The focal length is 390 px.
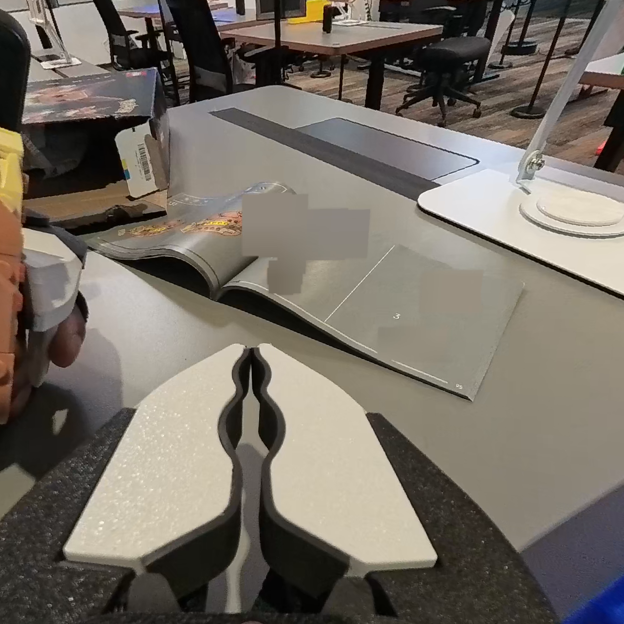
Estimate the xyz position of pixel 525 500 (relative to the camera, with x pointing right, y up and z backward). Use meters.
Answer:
(0.096, -0.087, -0.184)

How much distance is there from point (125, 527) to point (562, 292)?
330 millimetres

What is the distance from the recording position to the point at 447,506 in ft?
0.241

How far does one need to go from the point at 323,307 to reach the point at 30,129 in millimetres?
429

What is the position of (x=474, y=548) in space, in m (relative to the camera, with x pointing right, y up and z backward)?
(0.027, -0.041, -0.066)

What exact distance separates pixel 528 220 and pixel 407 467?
14.35 inches

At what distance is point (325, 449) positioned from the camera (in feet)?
0.274

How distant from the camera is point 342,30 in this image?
8.496ft

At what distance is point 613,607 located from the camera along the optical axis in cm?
10.6

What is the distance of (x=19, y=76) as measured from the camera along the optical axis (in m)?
0.188

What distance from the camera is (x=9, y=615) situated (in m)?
0.044

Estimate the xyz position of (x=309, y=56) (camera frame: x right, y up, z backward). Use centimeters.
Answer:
(-10.6, 315.4, -562.6)

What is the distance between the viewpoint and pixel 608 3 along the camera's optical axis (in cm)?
39.0

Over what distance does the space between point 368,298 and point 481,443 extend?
0.120 metres

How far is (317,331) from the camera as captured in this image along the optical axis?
0.272 meters

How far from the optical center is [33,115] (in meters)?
0.432
